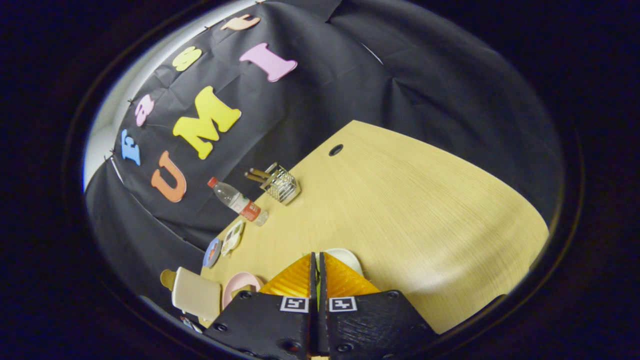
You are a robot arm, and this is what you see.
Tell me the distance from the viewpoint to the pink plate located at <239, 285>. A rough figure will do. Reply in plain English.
That's 288 mm.
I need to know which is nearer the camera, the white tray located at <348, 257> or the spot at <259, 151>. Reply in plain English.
the white tray located at <348, 257>
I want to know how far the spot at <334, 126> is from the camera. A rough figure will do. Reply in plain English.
The camera is 776 mm from the spot at <334, 126>.
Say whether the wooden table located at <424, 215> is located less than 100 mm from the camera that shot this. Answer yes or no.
No
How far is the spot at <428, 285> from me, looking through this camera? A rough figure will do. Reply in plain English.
112 mm from the camera.
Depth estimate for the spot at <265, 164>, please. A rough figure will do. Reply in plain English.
Looks like 783 mm.
